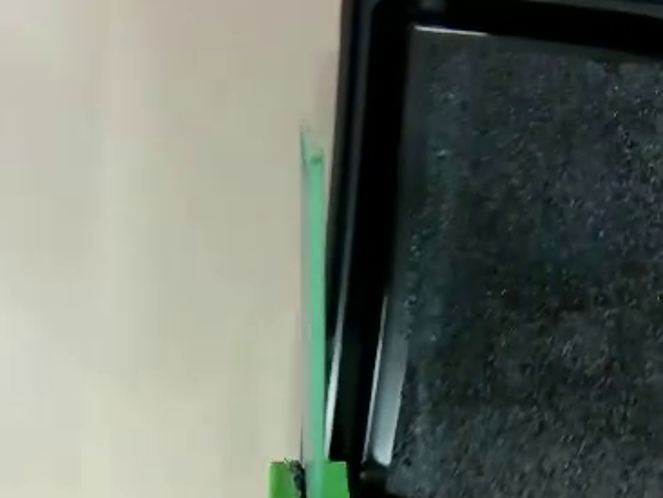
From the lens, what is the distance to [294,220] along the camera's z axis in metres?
0.24

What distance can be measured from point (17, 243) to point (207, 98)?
12.9 centimetres

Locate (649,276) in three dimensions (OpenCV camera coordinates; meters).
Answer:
(0.096, 0.006, 0.181)

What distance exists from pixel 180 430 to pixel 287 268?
9.1 centimetres

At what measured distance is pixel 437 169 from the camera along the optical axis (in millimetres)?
202

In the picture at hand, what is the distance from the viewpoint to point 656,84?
0.17 m

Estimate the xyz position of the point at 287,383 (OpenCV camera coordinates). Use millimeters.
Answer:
(-17, 51, 245)

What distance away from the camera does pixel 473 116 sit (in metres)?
0.20

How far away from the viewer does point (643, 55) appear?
0.17 m

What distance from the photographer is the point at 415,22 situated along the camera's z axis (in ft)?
0.65

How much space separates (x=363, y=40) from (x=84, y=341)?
0.19m

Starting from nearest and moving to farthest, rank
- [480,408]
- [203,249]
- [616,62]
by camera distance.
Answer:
[616,62] < [480,408] < [203,249]

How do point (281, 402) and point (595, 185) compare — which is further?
point (281, 402)

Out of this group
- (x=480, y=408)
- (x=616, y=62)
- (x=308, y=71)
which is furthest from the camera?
(x=308, y=71)

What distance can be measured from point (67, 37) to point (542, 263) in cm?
22.3

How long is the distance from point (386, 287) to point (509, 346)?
0.04 metres

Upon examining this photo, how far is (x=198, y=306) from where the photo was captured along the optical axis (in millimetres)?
257

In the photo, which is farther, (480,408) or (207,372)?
(207,372)

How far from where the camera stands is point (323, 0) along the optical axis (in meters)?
0.22

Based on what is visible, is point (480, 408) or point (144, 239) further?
point (144, 239)

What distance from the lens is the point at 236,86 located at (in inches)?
9.44

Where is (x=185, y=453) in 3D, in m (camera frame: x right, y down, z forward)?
(-0.063, 0.089, 0.269)

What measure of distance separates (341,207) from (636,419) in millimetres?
115
